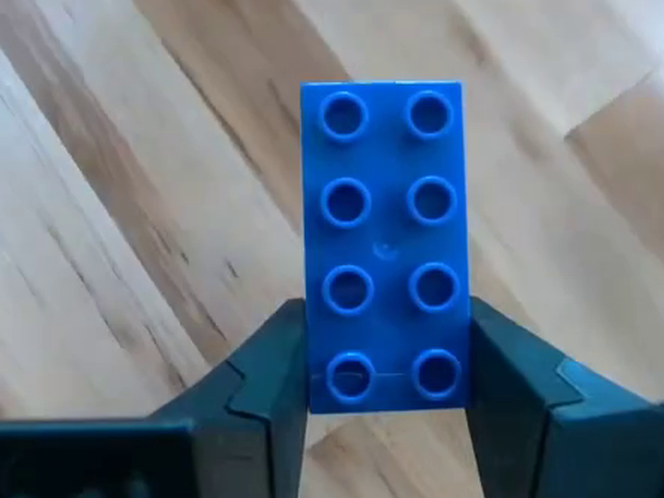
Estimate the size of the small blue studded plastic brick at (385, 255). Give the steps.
Actual span ≈ 6.4 cm
Edges: (381, 83), (390, 410)
Span in the image = √((390 - 381)² + (410 - 83)²) = 327 px
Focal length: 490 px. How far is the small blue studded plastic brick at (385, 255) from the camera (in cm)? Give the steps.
Depth = focal length × actual span / span in the image = 490 × 6.4 / 327 = 9.6 cm
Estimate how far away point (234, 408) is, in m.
0.06
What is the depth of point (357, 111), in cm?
9.6
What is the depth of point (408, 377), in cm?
9.3
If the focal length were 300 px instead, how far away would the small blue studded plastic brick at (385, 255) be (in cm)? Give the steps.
Depth = focal length × actual span / span in the image = 300 × 6.4 / 327 = 5.9 cm
